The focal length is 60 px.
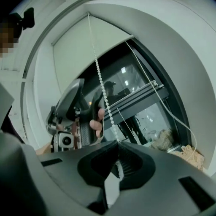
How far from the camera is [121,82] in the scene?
43.7cm

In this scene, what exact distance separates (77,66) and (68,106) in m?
0.567

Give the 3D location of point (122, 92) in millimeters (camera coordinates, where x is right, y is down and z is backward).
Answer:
(105, -114, -436)

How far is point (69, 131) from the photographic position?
141mm

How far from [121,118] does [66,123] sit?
341 millimetres

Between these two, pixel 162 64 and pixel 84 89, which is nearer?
pixel 162 64

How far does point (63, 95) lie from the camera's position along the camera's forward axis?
0.339ft

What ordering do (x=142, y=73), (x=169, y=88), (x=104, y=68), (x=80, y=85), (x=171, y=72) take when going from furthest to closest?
(x=104, y=68) > (x=142, y=73) > (x=169, y=88) > (x=171, y=72) > (x=80, y=85)

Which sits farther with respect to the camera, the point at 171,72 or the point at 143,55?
the point at 143,55

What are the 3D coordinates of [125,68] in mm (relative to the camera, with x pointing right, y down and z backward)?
(120, -301, -418)

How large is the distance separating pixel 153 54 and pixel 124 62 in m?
0.218

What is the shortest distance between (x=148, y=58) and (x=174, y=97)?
0.295m

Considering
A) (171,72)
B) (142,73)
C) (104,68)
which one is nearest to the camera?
(171,72)

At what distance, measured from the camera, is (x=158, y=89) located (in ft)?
1.042

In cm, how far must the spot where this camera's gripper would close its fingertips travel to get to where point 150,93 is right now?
37.2

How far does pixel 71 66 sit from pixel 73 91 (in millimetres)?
633

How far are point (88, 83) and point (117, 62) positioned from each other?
30.6 cm

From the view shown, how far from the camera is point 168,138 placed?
1.498 ft

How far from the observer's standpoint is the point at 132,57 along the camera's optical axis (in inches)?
14.98

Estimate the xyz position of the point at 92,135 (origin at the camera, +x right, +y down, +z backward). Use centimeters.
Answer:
(-3.7, 6.2, -13.7)

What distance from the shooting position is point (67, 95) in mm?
91

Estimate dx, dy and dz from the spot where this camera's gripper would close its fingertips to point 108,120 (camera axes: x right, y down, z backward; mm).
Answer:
(-3, 35, -340)

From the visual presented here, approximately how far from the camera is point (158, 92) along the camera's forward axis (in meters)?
0.319

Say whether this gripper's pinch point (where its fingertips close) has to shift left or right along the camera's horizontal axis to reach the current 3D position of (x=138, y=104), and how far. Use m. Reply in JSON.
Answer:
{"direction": "right", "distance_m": 0.180}

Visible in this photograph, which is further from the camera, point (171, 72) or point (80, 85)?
point (171, 72)

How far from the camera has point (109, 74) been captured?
1.527 feet

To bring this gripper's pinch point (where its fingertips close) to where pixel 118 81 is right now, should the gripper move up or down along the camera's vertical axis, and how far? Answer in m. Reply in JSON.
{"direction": "up", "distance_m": 0.249}
